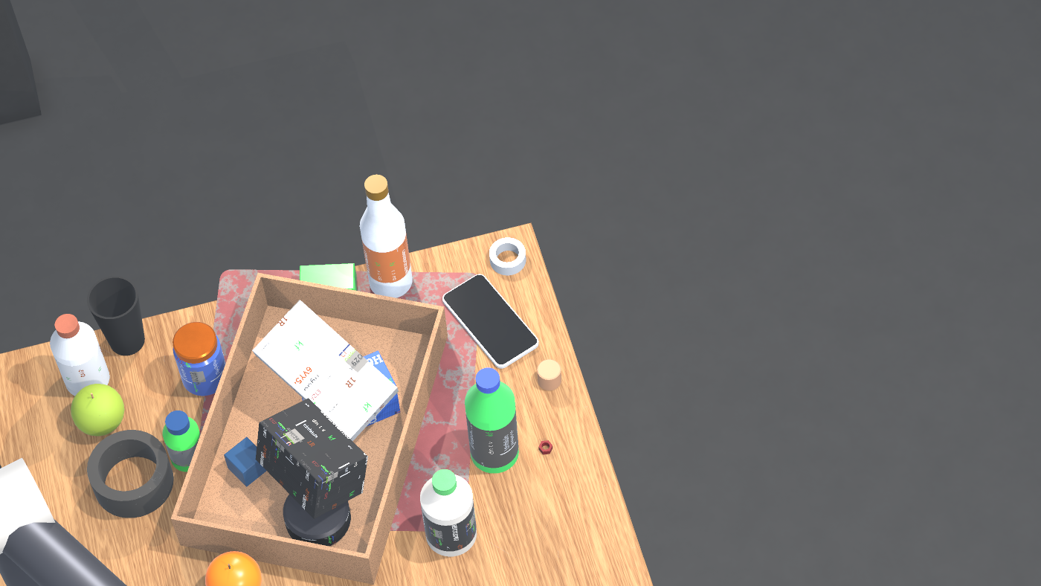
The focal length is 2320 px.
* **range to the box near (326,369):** 3.0 metres
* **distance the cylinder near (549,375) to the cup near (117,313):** 0.6 metres
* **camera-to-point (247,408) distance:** 3.1 metres
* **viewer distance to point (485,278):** 3.2 metres
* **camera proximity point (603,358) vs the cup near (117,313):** the cup near (117,313)
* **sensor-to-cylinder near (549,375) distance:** 3.1 metres
